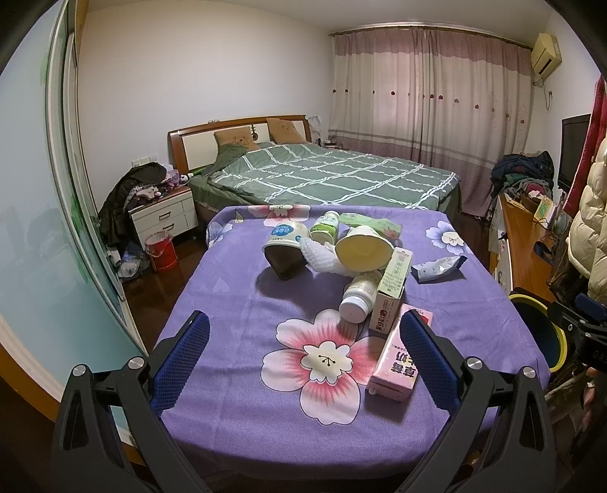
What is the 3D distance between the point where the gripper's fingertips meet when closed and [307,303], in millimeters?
228

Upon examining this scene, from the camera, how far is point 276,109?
2.56 metres

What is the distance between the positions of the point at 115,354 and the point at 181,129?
81.43 inches

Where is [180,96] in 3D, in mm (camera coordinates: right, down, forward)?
(-1182, -1499, 1690)

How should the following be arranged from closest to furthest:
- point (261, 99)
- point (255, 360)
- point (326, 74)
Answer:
point (255, 360) < point (261, 99) < point (326, 74)

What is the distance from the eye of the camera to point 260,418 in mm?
202

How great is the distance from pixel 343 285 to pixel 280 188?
1.10 meters

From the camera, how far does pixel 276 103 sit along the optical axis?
2529 millimetres

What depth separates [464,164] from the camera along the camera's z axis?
2.23m

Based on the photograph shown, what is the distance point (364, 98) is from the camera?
2.79m

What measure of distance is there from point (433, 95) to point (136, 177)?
3.38 metres

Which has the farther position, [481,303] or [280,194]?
[280,194]

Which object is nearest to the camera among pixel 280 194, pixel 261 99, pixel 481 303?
pixel 481 303

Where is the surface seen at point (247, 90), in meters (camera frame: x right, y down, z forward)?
(-0.615, -1.838, 2.180)

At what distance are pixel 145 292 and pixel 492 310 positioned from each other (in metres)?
1.88

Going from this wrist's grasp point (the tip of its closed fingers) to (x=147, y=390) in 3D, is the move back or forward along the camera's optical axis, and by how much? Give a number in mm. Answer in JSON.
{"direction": "back", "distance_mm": 77}

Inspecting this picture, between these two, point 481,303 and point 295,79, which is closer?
point 481,303

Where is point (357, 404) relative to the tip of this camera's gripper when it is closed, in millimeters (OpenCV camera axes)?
(63, 137, 81)

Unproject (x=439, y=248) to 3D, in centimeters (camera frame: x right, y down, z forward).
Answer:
(32.0, -0.4, 47.2)

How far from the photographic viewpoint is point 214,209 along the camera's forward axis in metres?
1.69

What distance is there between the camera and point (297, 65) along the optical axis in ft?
8.11

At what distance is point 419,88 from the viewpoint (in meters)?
2.21

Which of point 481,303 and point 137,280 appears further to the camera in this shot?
point 137,280

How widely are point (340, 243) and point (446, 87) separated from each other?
313.2 cm

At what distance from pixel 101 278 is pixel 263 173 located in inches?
55.33

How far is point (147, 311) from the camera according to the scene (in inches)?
49.93

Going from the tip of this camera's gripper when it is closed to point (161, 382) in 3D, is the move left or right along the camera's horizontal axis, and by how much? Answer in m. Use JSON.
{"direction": "left", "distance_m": 0.047}
